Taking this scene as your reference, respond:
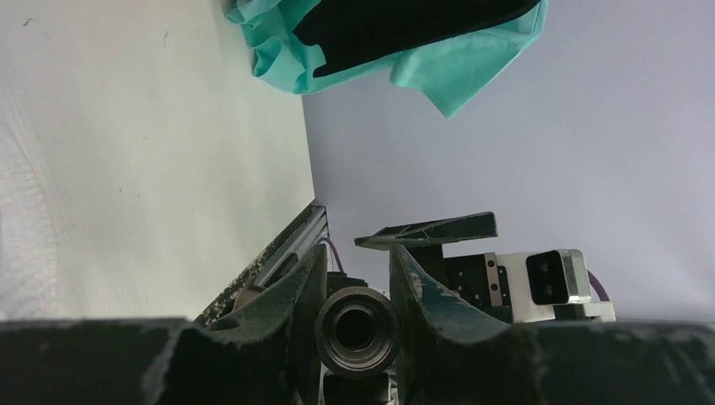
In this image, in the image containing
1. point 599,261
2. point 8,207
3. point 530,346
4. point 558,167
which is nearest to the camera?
point 530,346

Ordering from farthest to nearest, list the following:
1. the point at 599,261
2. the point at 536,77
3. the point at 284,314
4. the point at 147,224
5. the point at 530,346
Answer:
1. the point at 599,261
2. the point at 536,77
3. the point at 147,224
4. the point at 284,314
5. the point at 530,346

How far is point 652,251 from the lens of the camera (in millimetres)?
755

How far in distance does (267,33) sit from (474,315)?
56.5cm

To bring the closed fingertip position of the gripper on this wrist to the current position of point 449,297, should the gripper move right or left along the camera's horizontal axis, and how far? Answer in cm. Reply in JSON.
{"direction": "right", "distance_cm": 2.4}

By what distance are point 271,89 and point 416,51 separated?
9.93 inches

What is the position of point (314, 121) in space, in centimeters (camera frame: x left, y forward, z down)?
(10.8, 79.6, -18.0)

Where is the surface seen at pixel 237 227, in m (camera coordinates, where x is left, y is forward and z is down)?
(0.177, 0.511, 0.033)

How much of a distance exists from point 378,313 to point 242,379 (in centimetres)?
6.5

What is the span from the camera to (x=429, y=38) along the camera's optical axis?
0.47m

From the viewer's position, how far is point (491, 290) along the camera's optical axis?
0.31m

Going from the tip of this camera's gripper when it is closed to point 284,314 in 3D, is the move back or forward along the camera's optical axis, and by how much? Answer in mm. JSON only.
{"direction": "back", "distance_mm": 70}

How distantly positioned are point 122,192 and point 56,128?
0.07 metres

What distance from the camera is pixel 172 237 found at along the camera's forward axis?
38.8 cm

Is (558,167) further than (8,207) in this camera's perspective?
Yes

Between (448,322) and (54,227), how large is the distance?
1.031 feet

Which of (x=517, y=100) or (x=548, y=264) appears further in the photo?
(x=517, y=100)

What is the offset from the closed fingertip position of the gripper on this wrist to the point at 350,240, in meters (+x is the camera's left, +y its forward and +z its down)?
(0.030, 0.744, 0.072)

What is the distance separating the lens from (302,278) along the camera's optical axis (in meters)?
0.10

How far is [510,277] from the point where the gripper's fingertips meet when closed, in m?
0.21

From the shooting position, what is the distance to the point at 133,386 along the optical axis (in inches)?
1.21

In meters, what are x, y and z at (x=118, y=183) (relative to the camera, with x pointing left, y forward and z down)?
(0.218, 0.322, -0.018)

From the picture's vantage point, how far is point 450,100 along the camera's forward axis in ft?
1.80

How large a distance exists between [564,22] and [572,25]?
15 mm

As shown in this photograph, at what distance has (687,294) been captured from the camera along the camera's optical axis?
0.77m

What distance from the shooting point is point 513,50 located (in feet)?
1.63

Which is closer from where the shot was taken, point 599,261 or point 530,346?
point 530,346
